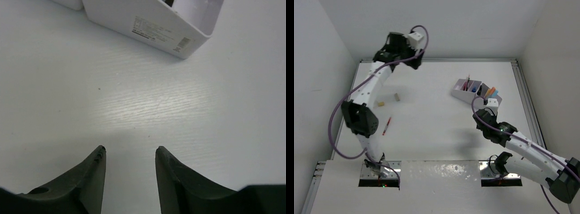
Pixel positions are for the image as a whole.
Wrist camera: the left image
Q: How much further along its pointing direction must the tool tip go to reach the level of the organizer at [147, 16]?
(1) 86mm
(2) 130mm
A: (2) 130mm
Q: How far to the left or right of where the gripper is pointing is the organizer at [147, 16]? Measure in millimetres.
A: 17mm to the right.
